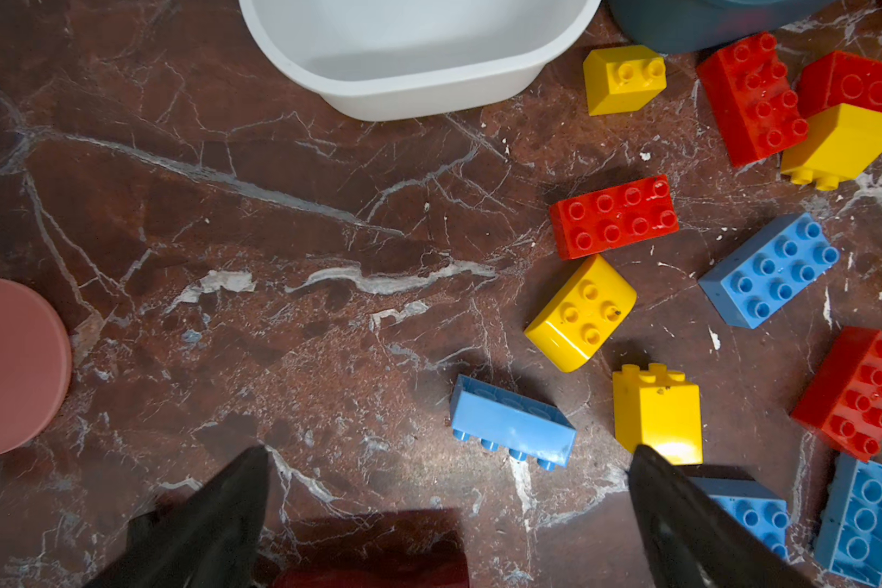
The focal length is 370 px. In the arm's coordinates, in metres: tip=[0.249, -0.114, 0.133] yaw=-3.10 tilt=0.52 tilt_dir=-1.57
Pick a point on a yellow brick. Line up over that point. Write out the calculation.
Yellow brick: at (657, 412)
Spot straight below the gripper: (438, 363)
Error right in the image ≈ 0.114 m
Error up in the image ≈ -0.019 m
Image right, in the arm's axes = (cos(yaw), sin(yaw)) = (cos(-3.10), sin(-3.10)) = (-0.999, -0.042)
Image up, in the arm's axes = (-sin(yaw), cos(yaw)) = (0.042, -0.999)
Move = error right * image right + error up * image up = 0.114 * (-0.999, -0.042) + (-0.019) * (0.042, -0.999) = (-0.115, 0.014) m
New position = tip + move = (0.249, -0.114) + (-0.115, 0.014) = (0.134, -0.100) m
Length of the move = sqrt((-0.115)^2 + 0.014^2) = 0.116 m
Lined up already (within 0.02 m)? 0.116 >= 0.02, so no
